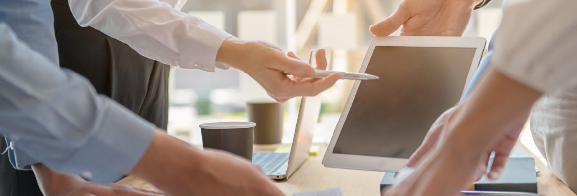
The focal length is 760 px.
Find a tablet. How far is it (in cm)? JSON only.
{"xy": [401, 99], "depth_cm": 113.3}
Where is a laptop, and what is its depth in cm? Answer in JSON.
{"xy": [299, 143], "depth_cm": 121.0}
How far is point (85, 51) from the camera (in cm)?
127.3
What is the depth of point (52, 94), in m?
0.80
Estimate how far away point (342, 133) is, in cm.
114.4
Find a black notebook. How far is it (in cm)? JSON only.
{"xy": [507, 180], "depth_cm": 99.9}
